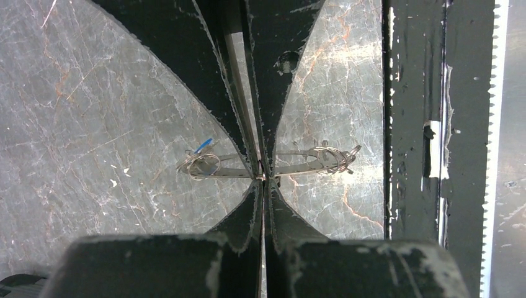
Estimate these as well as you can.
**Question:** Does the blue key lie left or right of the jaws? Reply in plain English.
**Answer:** To bring the tool in line with the blue key, nudge it left.

